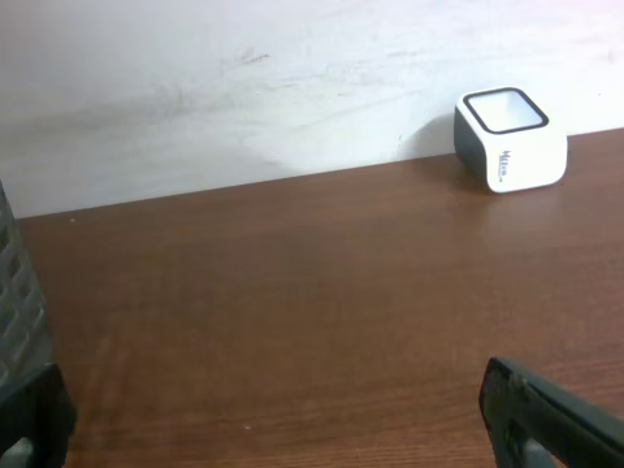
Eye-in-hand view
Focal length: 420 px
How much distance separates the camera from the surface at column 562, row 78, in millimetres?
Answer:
581 mm.
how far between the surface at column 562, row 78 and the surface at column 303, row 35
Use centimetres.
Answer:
34.6 cm.
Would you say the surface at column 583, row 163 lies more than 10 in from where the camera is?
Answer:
Yes.
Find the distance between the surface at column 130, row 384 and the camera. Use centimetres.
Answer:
32.1 cm.
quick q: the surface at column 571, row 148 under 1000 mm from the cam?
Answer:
Yes.
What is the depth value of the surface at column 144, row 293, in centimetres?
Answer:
42.5 cm.
